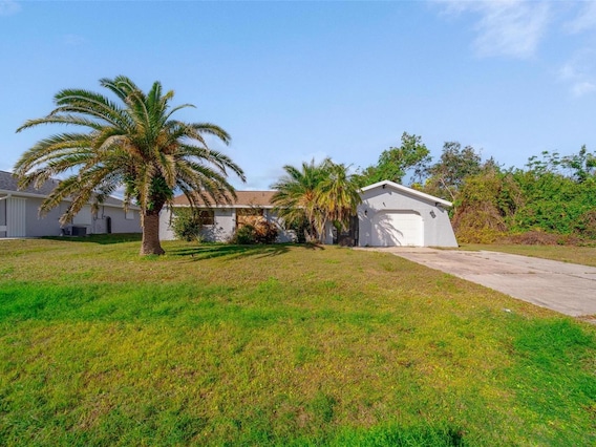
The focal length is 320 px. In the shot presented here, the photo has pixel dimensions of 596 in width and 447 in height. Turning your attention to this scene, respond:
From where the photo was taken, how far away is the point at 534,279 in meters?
8.55

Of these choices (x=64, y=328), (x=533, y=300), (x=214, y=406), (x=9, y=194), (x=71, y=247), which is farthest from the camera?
(x=9, y=194)

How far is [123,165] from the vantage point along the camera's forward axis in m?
10.5

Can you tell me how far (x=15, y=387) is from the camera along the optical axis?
3.35 meters

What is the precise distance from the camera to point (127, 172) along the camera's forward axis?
10748 millimetres

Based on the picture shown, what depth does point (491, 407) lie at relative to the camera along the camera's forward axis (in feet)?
10.0

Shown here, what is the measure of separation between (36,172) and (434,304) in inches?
477

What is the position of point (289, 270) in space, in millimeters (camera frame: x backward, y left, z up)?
(-9004, 246, -1304)

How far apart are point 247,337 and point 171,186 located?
21.5ft

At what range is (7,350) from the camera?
4.04m

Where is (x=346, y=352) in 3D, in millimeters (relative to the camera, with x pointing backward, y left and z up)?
(-4031, -612, -1610)

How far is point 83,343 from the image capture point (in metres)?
4.20

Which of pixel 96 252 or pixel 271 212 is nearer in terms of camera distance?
pixel 96 252

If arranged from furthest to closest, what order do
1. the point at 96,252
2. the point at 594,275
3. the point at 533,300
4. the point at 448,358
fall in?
the point at 96,252 → the point at 594,275 → the point at 533,300 → the point at 448,358

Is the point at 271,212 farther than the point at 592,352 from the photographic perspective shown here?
Yes

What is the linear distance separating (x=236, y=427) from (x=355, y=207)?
1400 centimetres

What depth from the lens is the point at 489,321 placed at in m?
5.04

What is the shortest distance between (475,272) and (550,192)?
1628 cm

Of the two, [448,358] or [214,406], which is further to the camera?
[448,358]

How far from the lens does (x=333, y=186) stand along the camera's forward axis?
49.3 ft

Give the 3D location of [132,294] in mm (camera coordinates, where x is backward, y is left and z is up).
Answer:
(-6018, 3060, -1313)

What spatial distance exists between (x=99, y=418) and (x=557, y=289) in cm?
906

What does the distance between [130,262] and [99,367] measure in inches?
265
